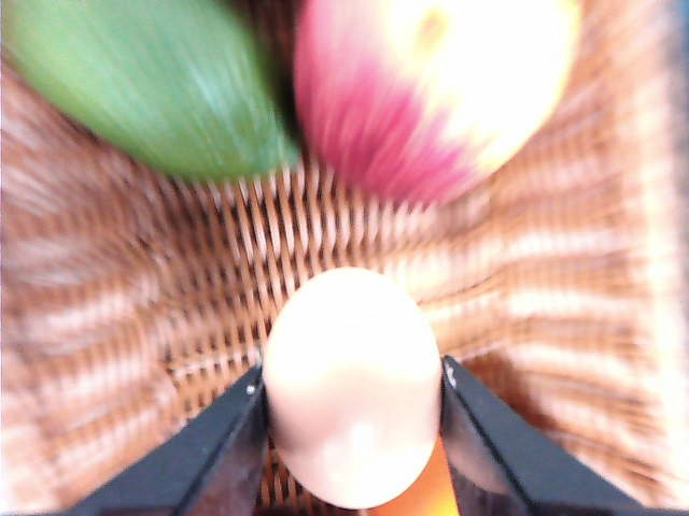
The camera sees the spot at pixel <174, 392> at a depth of 18.4 cm.
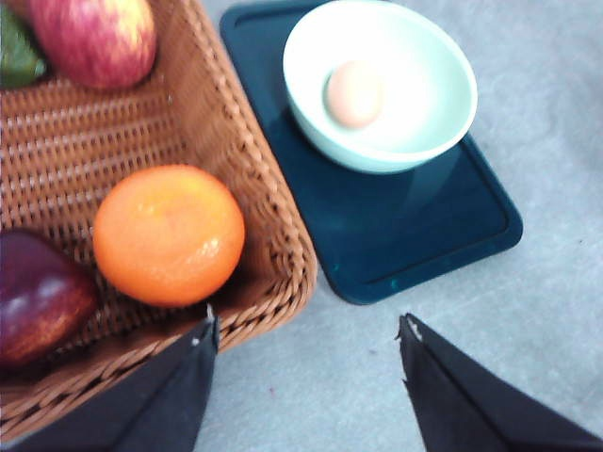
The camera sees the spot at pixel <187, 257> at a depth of 20.9 cm.
